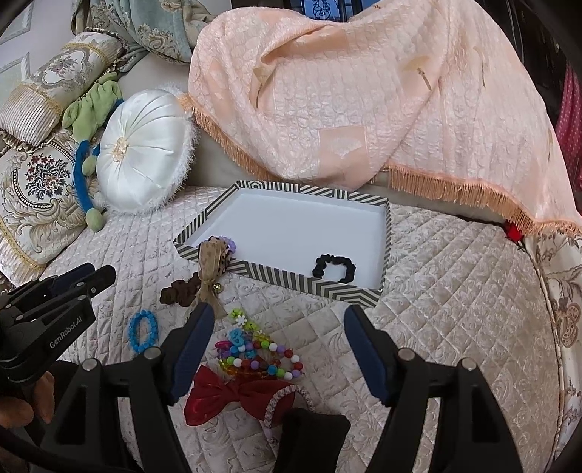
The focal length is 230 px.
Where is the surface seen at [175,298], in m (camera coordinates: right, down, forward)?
(-0.158, 0.084, 0.279)

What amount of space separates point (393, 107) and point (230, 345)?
467mm

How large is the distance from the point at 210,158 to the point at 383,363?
64.4cm

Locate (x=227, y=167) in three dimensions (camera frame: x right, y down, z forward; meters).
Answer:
(-0.174, -0.192, 0.602)

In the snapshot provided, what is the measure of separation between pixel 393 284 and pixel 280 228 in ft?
0.710

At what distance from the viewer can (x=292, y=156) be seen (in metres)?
0.470

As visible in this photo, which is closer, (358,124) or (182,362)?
(182,362)

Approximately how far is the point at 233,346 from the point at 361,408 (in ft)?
0.503

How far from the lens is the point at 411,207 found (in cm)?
44.7

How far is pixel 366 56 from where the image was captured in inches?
15.73

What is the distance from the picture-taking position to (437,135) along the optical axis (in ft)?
1.136

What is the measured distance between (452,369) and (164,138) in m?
0.610

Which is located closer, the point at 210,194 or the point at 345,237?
the point at 345,237

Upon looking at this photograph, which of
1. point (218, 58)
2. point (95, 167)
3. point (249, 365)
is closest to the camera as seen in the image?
point (249, 365)

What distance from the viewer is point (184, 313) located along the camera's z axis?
0.924ft

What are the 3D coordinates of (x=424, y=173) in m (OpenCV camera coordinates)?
(0.263, -0.126, 0.388)

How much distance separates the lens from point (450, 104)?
31.5cm

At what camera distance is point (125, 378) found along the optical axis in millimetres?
55

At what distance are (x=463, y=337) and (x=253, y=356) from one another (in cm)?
26.4

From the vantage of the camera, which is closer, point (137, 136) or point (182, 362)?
point (182, 362)

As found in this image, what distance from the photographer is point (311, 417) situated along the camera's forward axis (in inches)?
5.74

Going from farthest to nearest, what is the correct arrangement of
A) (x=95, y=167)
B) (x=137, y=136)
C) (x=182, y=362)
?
(x=95, y=167)
(x=137, y=136)
(x=182, y=362)

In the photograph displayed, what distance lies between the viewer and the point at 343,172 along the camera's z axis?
0.435 m
